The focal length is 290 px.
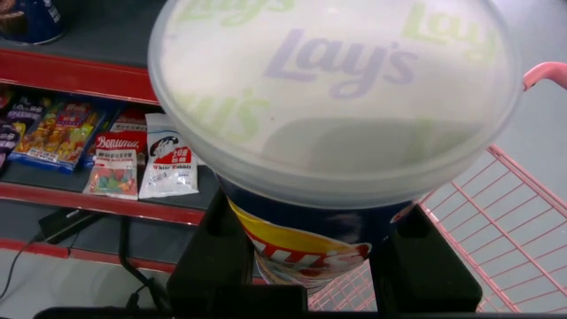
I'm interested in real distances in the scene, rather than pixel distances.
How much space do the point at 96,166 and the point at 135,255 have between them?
0.46m

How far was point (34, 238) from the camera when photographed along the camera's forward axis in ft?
3.29

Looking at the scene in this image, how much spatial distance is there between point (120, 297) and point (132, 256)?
0.15 metres

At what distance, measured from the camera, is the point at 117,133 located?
0.74 metres

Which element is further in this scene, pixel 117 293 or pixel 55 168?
pixel 117 293

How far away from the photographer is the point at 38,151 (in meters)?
0.70

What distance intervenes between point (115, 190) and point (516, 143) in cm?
194.3

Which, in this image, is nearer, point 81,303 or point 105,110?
point 105,110

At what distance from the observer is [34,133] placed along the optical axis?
28.72 inches

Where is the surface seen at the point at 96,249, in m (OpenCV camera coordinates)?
(-0.650, 0.314, 1.025)

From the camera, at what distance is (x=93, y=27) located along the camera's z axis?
363mm

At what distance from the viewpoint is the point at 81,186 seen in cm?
69.6

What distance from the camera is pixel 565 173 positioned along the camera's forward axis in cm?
159.4

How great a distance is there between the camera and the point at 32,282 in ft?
3.37

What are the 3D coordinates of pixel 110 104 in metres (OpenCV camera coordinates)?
(-0.467, -0.155, 0.798)

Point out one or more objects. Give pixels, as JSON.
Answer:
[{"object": "pink wire cart", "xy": [505, 221]}, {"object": "clear plastic lid", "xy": [337, 89]}]

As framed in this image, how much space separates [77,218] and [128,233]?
180 mm

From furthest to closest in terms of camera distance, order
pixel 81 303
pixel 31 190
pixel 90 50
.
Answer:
pixel 81 303
pixel 31 190
pixel 90 50
